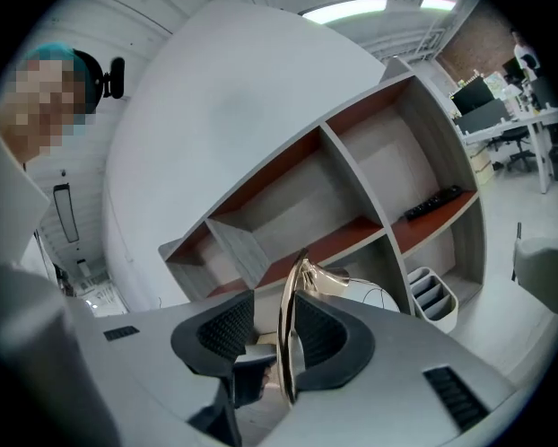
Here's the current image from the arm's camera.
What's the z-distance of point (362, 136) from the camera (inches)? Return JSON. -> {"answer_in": 10.8}
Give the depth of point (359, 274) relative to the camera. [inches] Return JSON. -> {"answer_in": 13.6}
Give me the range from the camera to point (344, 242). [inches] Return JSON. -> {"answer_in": 10.0}
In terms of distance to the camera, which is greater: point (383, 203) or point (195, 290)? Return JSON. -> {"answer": "point (195, 290)"}
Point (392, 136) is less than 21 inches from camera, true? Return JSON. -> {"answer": true}
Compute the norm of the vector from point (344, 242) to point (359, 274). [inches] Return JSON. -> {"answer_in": 6.9}
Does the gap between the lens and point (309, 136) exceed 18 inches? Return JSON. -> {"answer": false}
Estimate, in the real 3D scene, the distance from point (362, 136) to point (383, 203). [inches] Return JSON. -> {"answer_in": 7.0}
